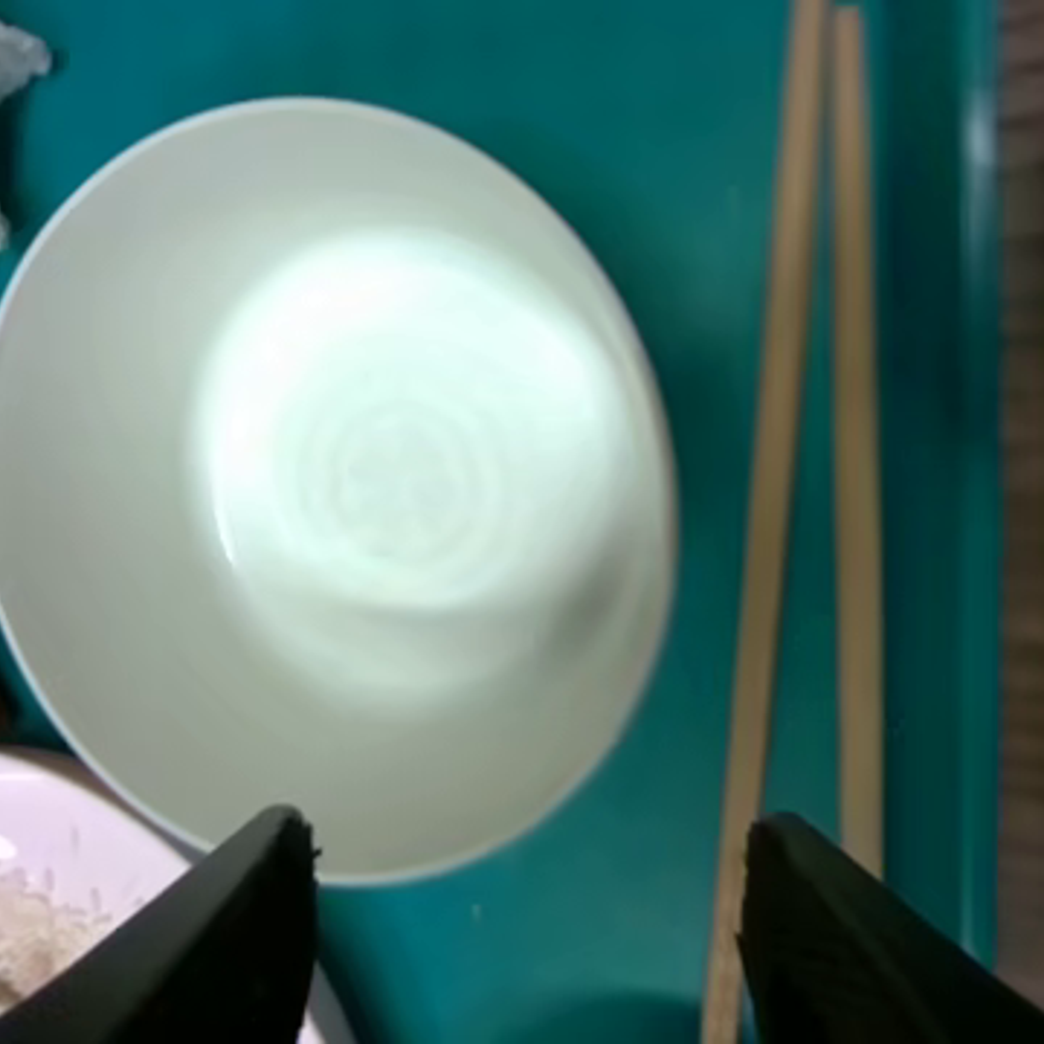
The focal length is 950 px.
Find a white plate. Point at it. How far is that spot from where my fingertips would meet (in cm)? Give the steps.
Where the fingertips would meet: at (523, 864), depth ~ 9.5 cm
White plate: at (323, 474), depth ~ 18.6 cm
Ahead = object depth - fingertip depth = 18.6 - 9.5 = 9.1 cm
Right of the fingertips ~ -4.0 cm
Down from the fingertips ~ -4.4 cm
Straight-line distance = sqrt(ahead**2 + right**2 + down**2) = sqrt(9.1**2 + (-4.0)**2 + (-4.4)**2) = 10.9 cm
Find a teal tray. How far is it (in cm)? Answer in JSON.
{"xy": [613, 97], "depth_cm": 16.7}
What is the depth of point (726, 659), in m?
0.175
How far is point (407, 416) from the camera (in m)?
0.179
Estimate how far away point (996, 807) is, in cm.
15.5
